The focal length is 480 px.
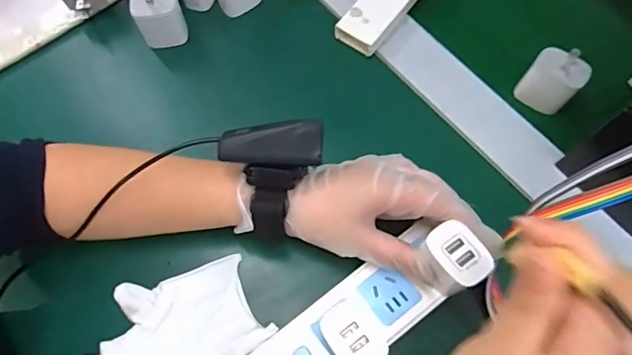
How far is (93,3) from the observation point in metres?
0.44

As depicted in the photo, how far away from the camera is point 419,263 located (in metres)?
0.33

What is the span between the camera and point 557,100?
426 millimetres

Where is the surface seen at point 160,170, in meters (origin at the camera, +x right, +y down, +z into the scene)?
(-0.110, -0.005, 0.331)

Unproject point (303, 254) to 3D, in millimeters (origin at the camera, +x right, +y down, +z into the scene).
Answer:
(-11, 62, 389)

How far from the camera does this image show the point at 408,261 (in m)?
0.33

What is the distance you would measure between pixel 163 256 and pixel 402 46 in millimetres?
287

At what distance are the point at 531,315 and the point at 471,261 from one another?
4.08 inches

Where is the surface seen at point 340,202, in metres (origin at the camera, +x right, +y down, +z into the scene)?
(0.016, 0.017, 0.328)

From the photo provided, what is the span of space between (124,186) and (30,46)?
22.0 centimetres

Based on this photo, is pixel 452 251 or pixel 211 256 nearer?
pixel 452 251

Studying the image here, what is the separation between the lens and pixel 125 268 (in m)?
0.37

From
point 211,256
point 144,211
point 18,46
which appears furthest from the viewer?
point 18,46

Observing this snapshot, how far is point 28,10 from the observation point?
0.46 metres

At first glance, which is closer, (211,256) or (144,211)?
(144,211)

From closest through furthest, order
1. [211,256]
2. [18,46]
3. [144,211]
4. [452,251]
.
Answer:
1. [452,251]
2. [144,211]
3. [211,256]
4. [18,46]

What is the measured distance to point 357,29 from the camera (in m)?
0.45

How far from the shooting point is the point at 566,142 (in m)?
0.43

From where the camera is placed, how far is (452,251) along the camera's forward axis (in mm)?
313

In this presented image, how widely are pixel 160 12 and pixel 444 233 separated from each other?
0.30 m

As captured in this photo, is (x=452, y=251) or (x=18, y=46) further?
(x=18, y=46)

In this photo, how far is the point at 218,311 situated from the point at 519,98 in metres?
0.32

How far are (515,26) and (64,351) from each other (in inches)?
21.32
